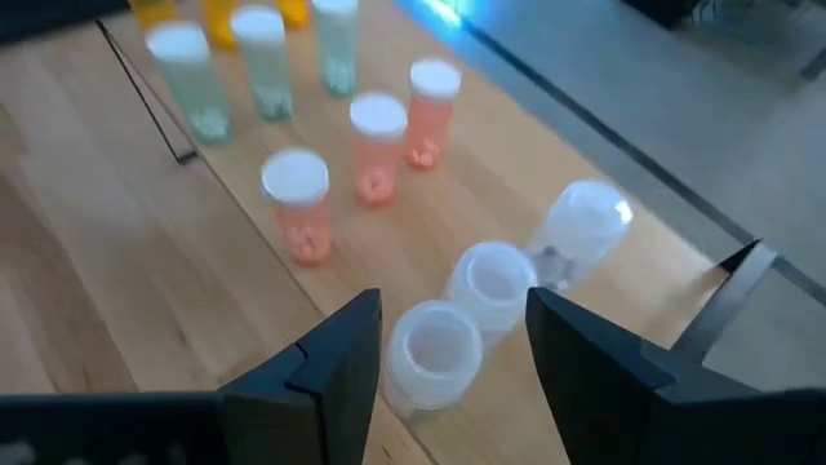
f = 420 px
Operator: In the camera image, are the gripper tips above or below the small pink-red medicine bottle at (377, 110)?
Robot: Below
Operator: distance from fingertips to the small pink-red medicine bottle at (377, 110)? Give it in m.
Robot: 0.119
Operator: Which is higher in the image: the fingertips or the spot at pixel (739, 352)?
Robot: The fingertips
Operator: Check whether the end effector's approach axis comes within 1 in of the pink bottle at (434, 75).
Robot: No
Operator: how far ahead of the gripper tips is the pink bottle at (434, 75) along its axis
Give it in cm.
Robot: 13.2
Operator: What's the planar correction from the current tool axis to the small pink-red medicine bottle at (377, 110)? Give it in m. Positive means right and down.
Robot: -0.031, -0.041
